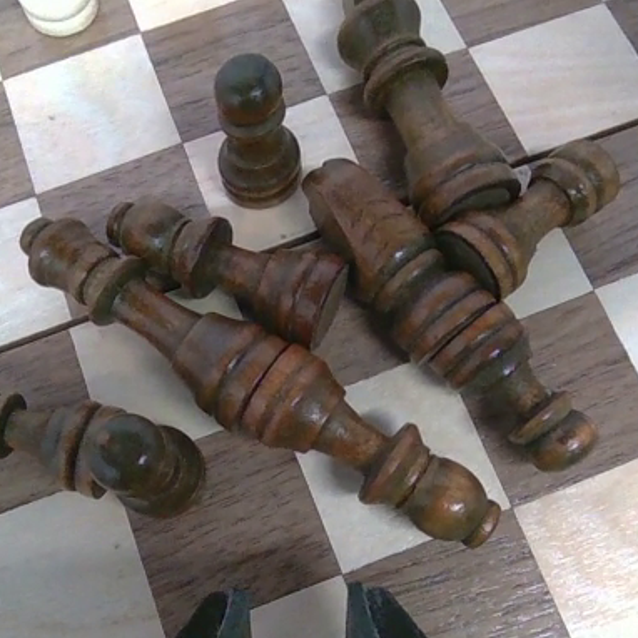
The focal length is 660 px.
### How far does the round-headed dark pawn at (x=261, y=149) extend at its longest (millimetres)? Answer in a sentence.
The true length of the round-headed dark pawn at (x=261, y=149), not its pixel size, is 27 millimeters.

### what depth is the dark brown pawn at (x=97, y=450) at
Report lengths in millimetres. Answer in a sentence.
Seen from the camera, the dark brown pawn at (x=97, y=450) lies at a depth of 88 millimeters.

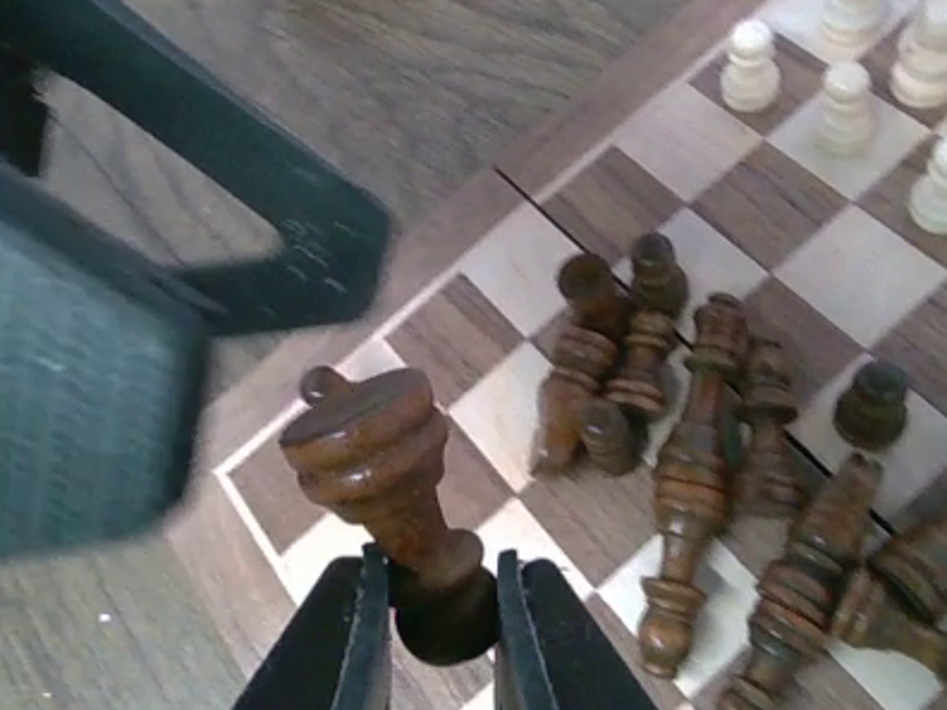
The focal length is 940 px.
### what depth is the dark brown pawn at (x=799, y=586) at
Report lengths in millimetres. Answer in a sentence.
Seen from the camera, the dark brown pawn at (x=799, y=586) lies at a depth of 194 millimeters.

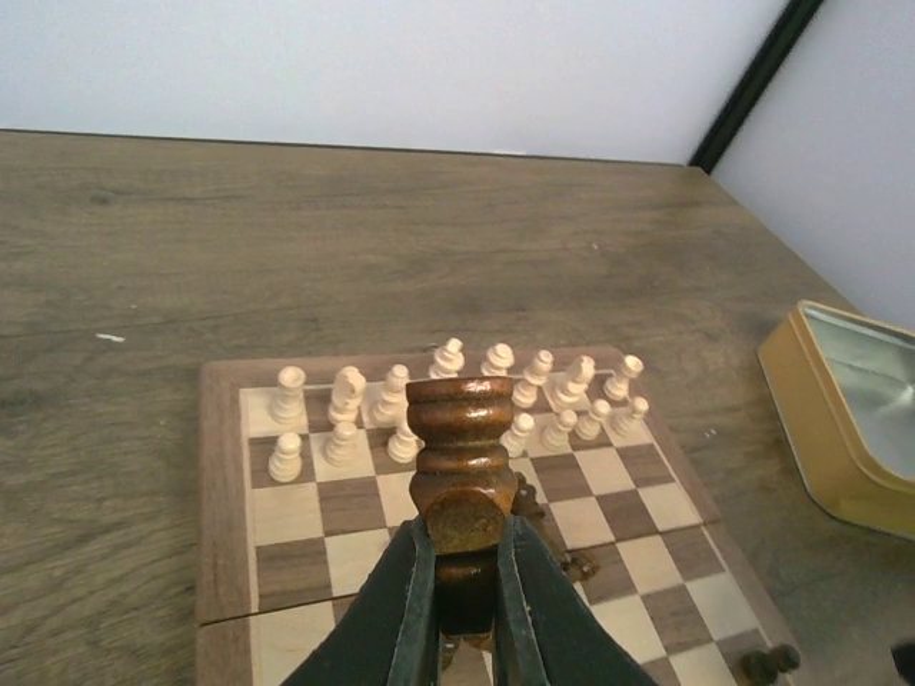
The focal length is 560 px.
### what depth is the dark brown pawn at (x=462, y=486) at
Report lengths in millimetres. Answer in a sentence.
Seen from the camera, the dark brown pawn at (x=462, y=486) lies at a depth of 79 millimeters.

